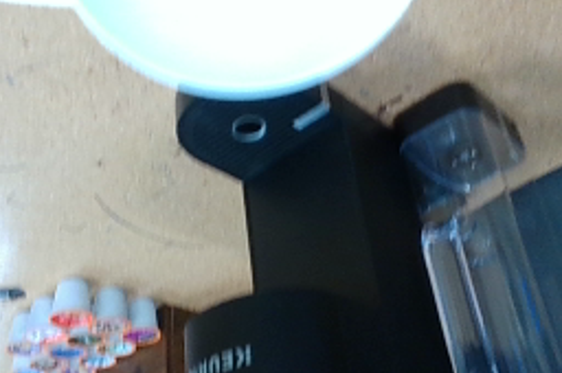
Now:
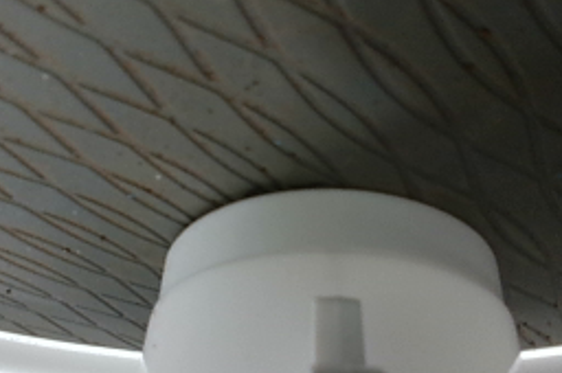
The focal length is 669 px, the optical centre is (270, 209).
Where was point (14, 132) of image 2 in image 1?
out of view
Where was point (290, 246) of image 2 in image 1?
out of view
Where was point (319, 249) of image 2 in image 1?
out of view
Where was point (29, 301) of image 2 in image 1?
out of view
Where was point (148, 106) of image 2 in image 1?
out of view
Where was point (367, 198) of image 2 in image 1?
out of view
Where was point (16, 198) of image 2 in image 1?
out of view
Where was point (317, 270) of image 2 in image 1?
out of view
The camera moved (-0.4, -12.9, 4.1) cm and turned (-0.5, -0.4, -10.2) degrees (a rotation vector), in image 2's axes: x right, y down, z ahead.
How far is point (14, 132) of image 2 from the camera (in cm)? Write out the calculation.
In image 1: out of view, so can't triangulate
Depth by eye ≈ 10.1 cm
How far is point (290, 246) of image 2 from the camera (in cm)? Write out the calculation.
In image 1: out of view, so can't triangulate
Depth by eye ≈ 10.7 cm
